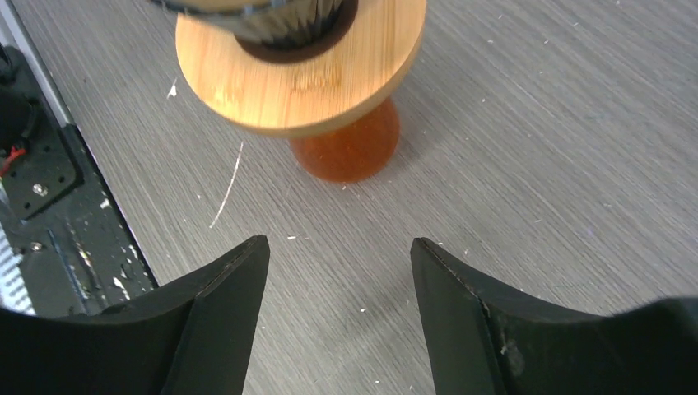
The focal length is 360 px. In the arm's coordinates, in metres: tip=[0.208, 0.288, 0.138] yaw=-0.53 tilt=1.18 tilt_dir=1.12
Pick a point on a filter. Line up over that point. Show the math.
Filter: at (284, 24)
Where the gripper would land: (368, 273)
Error right in the picture ≈ -0.010 m
Error up in the picture ≈ 0.071 m
Picture right, in the arm's axes = (cos(yaw), sin(yaw)) = (cos(-0.53), sin(-0.53)) = (0.863, -0.506)
Picture up, in the arm's axes = (-sin(yaw), cos(yaw)) = (0.506, 0.863)
Move = error right * picture right + error up * picture up = -0.010 * (0.863, -0.506) + 0.071 * (0.506, 0.863) = (0.027, 0.066) m
Goal = tip + move = (0.208, 0.288) + (0.027, 0.066) = (0.235, 0.354) m
Distance to move = sqrt(0.027^2 + 0.066^2) = 0.071 m
Lined up before the move (within 0.02 m)? 0.071 >= 0.02, so no
